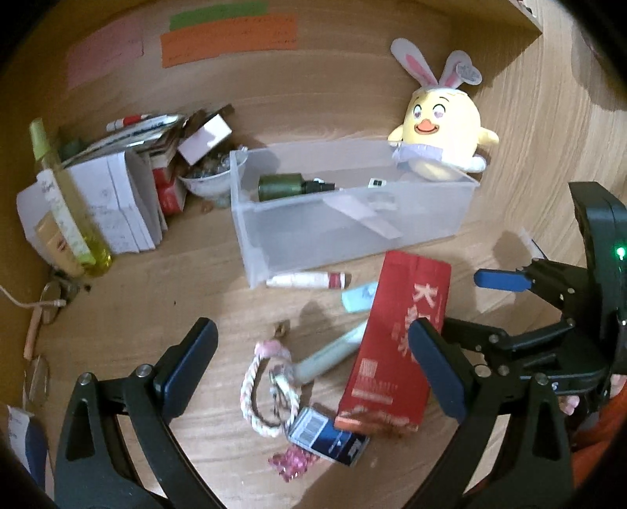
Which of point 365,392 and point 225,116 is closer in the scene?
point 365,392

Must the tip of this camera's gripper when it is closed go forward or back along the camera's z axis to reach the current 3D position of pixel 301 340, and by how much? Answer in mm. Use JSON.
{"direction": "forward", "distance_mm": 57}

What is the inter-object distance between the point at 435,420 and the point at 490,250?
0.240 metres

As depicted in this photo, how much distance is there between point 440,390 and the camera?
7.0cm

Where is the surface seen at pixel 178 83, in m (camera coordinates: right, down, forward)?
(-0.201, -0.254, 0.252)

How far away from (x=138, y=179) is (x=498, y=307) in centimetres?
42.3

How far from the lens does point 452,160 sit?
0.298 metres

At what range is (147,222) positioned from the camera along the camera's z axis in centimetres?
23.5

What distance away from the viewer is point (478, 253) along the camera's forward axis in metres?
0.262

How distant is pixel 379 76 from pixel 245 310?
1.422ft

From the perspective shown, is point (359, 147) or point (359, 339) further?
point (359, 147)

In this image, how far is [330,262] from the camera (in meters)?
0.224

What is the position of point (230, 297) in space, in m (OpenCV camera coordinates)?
(-0.078, 0.042, 0.216)

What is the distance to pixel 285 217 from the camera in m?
0.174

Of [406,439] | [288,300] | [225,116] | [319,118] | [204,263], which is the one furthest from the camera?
[319,118]

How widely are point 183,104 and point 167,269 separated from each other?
0.825ft

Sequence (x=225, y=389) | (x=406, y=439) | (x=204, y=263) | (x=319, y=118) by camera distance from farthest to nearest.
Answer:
(x=319, y=118), (x=204, y=263), (x=225, y=389), (x=406, y=439)

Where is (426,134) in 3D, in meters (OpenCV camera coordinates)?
(0.183, -0.192, 0.326)

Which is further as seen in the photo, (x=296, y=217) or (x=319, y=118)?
(x=319, y=118)

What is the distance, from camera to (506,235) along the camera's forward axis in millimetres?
292

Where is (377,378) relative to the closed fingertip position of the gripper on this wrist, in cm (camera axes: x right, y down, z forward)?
(4.1, 4.5, 0.4)

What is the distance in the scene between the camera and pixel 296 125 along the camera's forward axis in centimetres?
36.8

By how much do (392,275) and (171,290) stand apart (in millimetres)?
213

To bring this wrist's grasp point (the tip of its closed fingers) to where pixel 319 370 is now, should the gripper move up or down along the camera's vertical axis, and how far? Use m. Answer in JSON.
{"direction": "down", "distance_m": 0.051}

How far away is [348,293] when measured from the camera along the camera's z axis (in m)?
0.208

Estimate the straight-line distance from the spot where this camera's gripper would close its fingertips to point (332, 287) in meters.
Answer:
0.090

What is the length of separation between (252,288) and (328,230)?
91mm
